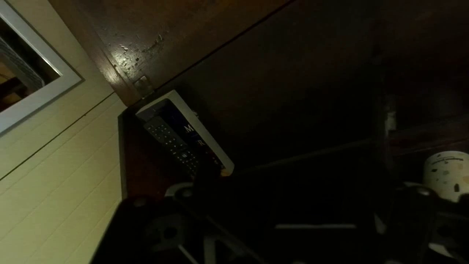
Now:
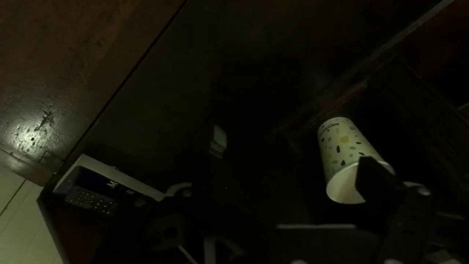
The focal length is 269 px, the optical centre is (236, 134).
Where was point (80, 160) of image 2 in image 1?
[170, 94]
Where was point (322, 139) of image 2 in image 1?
[433, 169]
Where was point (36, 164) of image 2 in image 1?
[130, 84]
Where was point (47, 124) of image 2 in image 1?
[155, 50]
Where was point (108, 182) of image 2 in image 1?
[186, 125]
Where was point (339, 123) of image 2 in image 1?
[463, 159]
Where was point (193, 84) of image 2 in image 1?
[314, 56]
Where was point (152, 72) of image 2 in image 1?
[278, 30]
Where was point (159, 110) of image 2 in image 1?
[264, 73]
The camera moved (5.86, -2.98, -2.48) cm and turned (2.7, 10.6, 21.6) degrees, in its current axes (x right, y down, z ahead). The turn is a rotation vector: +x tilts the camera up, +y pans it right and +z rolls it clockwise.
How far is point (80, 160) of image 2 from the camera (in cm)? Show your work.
In image 1: (170, 94)
Lens distortion: small
With the camera's turn undone = (170, 94) rotated by (-2.7, -10.6, -21.6) degrees = (107, 143)
Disparity in x = 107 - 80 = 27 px
Pixels from centre = 107 - 236 = -129 px
Depth = (focal length · move right - pixels from centre · move ahead) / disparity = (269 · 5.86 - (-129) · (-2.48)) / 27 = (1576.34 - 319.92) / 27 = 1256.42 / 27 = 46.5 cm
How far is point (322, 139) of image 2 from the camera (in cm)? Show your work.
In image 1: (433, 169)
Lens distortion: small
With the camera's turn undone = (433, 169) rotated by (-2.7, -10.6, -21.6) degrees = (367, 119)
Disparity in x = 367 - 322 = 45 px
Pixels from centre = 367 - 236 = 131 px
Depth = (focal length · move right - pixels from centre · move ahead) / disparity = (269 · 5.86 - 131 · (-2.48)) / 45 = (1576.34 - (-324.88)) / 45 = 1901.22 / 45 = 42.2 cm
